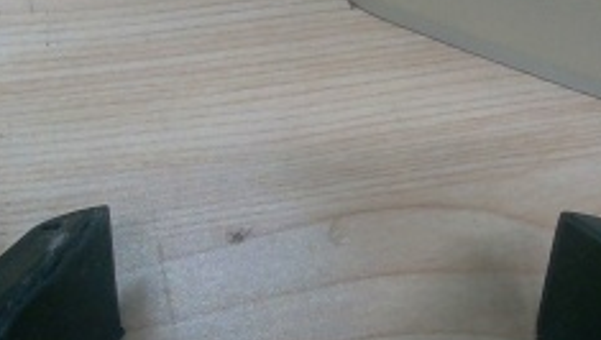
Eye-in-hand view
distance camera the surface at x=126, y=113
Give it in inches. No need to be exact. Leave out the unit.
5
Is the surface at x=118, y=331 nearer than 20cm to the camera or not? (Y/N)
Y
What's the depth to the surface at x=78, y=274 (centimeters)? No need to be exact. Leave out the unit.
8
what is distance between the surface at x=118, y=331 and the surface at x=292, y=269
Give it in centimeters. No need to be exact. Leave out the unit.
3
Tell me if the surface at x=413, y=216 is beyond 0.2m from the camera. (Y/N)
N
